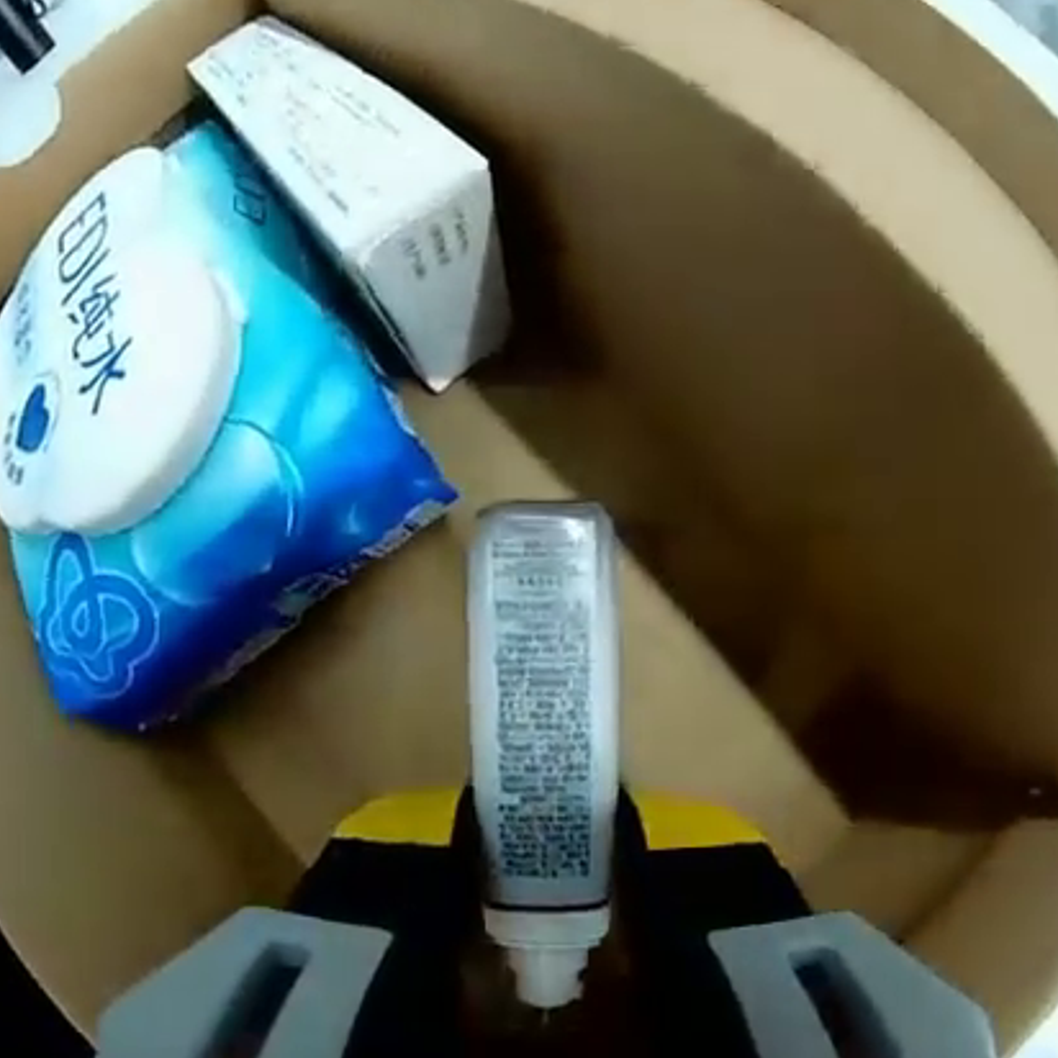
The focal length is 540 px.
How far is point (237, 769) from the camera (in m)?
0.125
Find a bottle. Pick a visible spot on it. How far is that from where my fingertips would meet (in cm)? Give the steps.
Where the fingertips would meet: pixel (566, 773), depth ~ 12.8 cm
Bottle: pixel (545, 558), depth ~ 9.7 cm
Forward = object depth - fingertip depth = 9.7 - 12.8 = -3.1 cm
Right of the fingertips ~ -0.7 cm
Down from the fingertips ~ -5.4 cm
Total distance = sqrt(forward**2 + right**2 + down**2) = sqrt((-3.1)**2 + (-0.7)**2 + (-5.4)**2) = 6.3 cm
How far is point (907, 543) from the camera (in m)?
0.068
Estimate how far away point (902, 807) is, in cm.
10.1
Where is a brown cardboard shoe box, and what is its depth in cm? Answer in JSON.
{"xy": [892, 476], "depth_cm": 6.2}
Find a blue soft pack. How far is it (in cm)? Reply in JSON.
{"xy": [204, 450], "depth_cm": 7.5}
